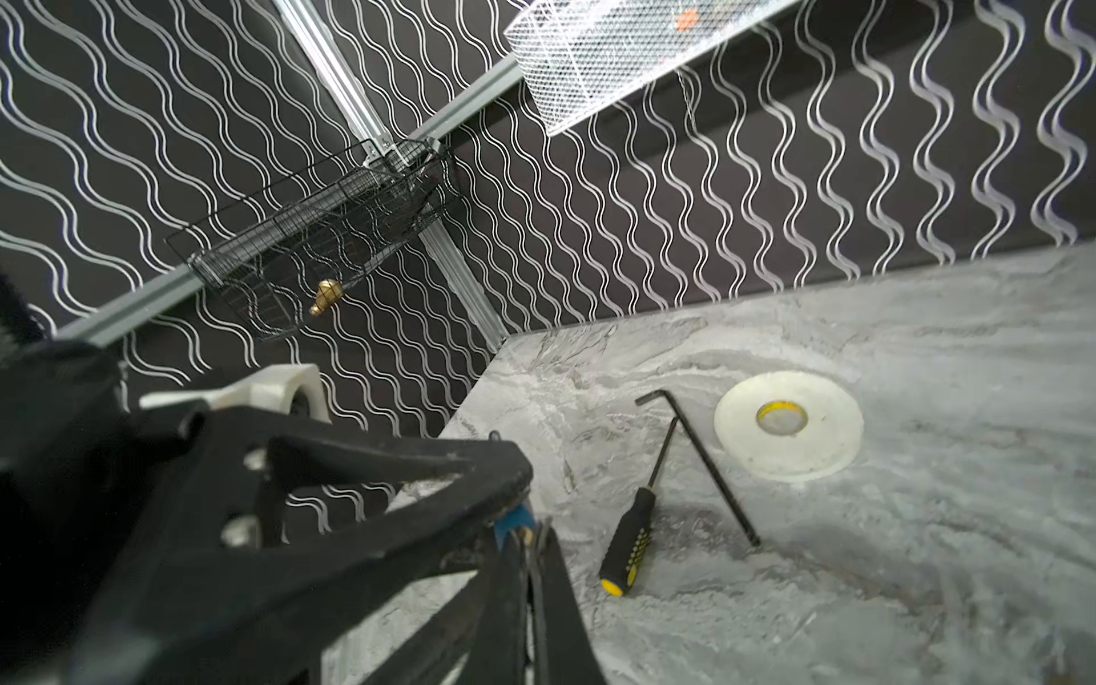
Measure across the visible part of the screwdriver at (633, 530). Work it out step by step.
Real size ≈ 19.0 cm
Edge pixels: (610, 593), (676, 417)
Apparent size = √((676 - 610)² + (593 - 417)²) = 188 px
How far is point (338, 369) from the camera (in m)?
0.615
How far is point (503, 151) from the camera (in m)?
0.633
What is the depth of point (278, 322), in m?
0.556
